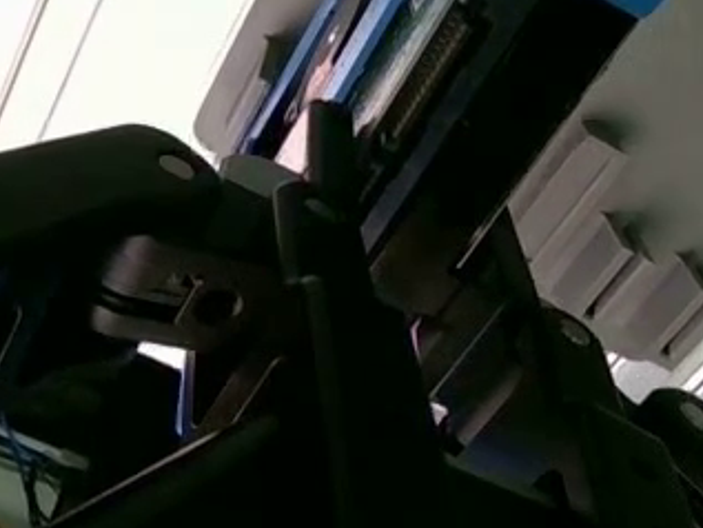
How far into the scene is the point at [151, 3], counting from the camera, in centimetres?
Somewhere near 29.3cm.

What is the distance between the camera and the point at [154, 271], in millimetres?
Approximately 108mm.

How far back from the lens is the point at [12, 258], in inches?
3.4in, roughly.

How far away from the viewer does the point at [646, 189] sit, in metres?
That's 0.321m.

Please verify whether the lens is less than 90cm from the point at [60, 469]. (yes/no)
No

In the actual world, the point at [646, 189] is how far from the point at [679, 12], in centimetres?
Around 6.4cm, point to point.

